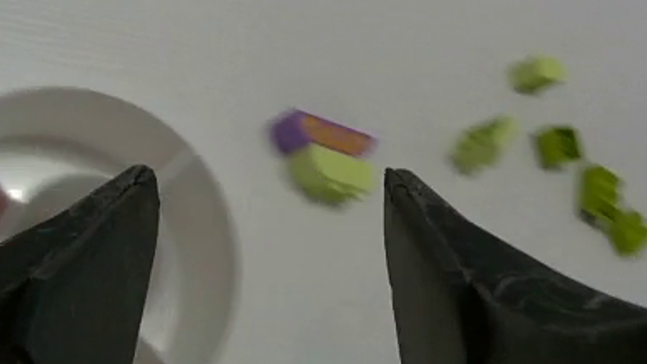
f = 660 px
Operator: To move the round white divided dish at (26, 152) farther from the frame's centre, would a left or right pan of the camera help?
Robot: right
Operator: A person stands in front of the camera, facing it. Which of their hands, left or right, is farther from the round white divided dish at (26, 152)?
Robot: left
